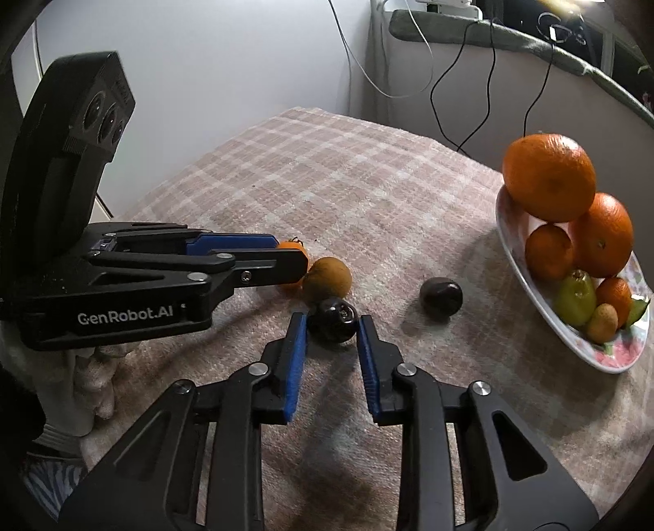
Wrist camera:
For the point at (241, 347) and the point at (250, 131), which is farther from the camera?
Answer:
The point at (250, 131)
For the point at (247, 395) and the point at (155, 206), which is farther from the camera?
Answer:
The point at (155, 206)
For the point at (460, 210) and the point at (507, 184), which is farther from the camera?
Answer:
The point at (460, 210)
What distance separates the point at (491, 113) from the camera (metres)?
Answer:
0.359 meters
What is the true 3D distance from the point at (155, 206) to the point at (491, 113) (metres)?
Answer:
0.579 meters
